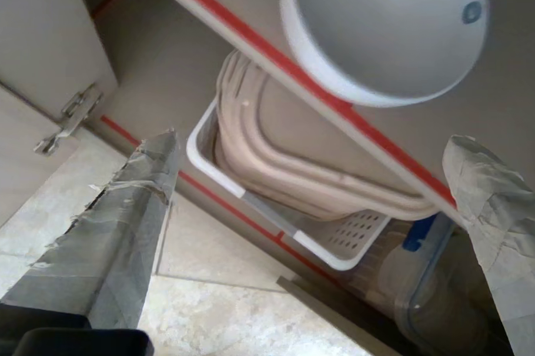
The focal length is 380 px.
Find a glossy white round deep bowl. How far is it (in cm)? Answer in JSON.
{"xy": [384, 9], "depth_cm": 23.0}
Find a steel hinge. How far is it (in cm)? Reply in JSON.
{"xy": [78, 108], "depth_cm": 48.5}
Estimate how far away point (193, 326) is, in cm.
67.5
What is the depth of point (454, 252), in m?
0.489
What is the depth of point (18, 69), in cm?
32.5
